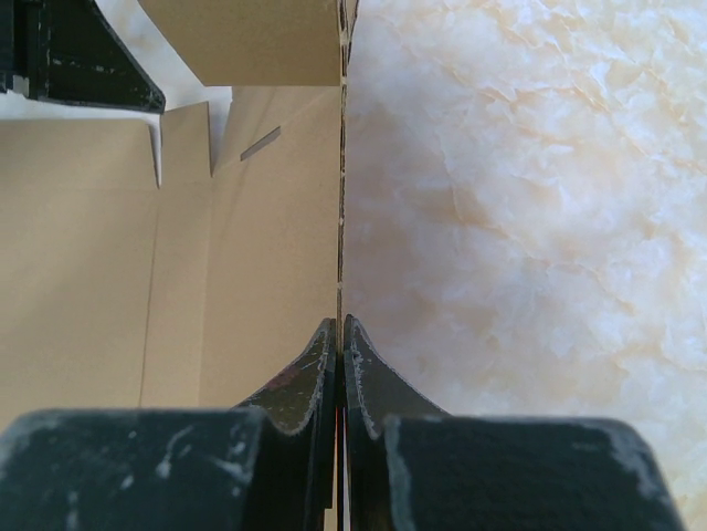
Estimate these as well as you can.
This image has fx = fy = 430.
The image puts point (477,391) at a depth of 31 centimetres.
By my estimate, point (260,319) is 31 centimetres from the camera.
In this image, the depth of the paper box located at (112,277) is roughly 34 centimetres.
In camera coordinates, point (194,281) has a depth of 33 centimetres.
From the lens, point (485,269) is about 31 centimetres away.
The distance between the lens and point (103,357) is 33 centimetres.
Between point (485,269) and the paper box located at (112,277), the distance is 29 centimetres.
